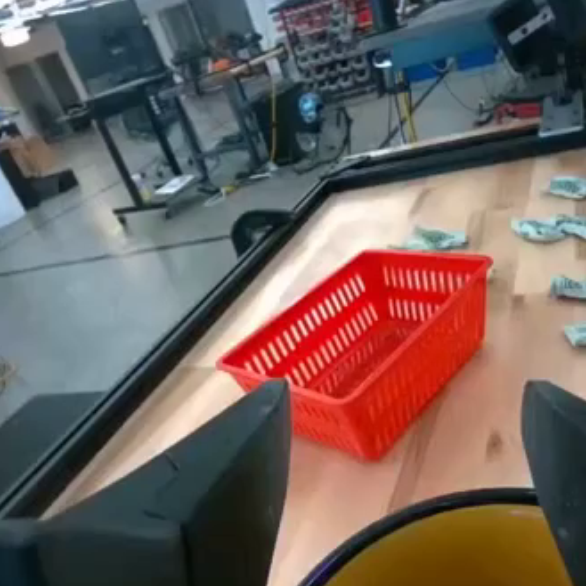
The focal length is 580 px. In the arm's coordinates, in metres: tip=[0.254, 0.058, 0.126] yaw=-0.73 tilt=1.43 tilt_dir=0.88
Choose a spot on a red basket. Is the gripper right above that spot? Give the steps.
Red basket: at (389, 367)
Spot straight below the gripper: below the picture
Error right in the picture: about -0.023 m
Error up in the picture: about 0.166 m
Picture right, in the arm's axes = (cos(yaw), sin(yaw)) = (cos(-0.73), sin(-0.73)) = (0.745, -0.667)
Picture up, in the arm's axes = (-sin(yaw), cos(yaw)) = (0.667, 0.745)
Move = error right * picture right + error up * picture up = -0.023 * (0.745, -0.667) + 0.166 * (0.667, 0.745) = (0.094, 0.139) m
Goal = tip + move = (0.254, 0.058) + (0.094, 0.139) = (0.348, 0.197) m
Distance to move = sqrt(0.094^2 + 0.139^2) = 0.168 m
Lined up (within 0.02 m)? 0.168 >= 0.02, so no
